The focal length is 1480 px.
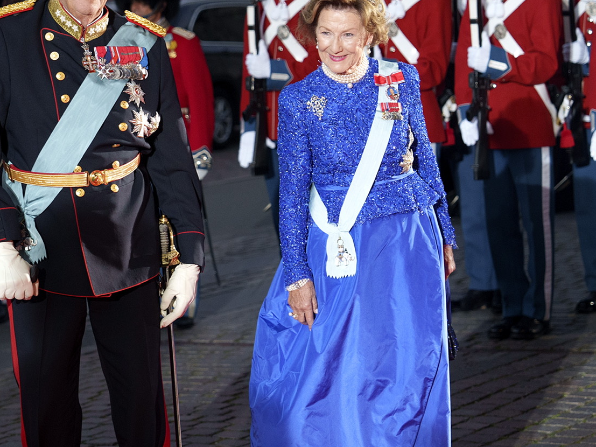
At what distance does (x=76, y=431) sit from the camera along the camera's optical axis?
4411 mm

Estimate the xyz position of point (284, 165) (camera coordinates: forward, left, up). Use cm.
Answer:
(482, 5, 19)

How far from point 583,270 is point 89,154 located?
19.5 feet

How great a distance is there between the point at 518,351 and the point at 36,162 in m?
3.87

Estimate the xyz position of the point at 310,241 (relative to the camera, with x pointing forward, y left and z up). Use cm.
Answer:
(481, -4, -6)

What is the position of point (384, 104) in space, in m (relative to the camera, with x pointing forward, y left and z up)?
(4.74, -0.27, 0.38)

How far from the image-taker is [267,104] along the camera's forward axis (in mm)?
8235

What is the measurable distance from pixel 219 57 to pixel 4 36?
563 inches

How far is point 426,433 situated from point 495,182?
3.33m

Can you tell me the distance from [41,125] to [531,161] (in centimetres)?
411

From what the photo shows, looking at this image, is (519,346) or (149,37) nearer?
(149,37)

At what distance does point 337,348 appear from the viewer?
15.4ft

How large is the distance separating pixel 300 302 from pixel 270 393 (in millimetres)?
305

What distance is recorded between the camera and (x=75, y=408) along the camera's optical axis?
174 inches

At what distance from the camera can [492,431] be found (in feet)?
19.7

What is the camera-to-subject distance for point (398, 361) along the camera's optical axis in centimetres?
470

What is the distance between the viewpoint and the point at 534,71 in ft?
24.9

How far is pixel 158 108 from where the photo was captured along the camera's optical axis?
4.38m

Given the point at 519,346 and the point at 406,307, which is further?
the point at 519,346

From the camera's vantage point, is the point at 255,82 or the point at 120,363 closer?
the point at 120,363

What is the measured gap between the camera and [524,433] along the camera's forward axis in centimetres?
596
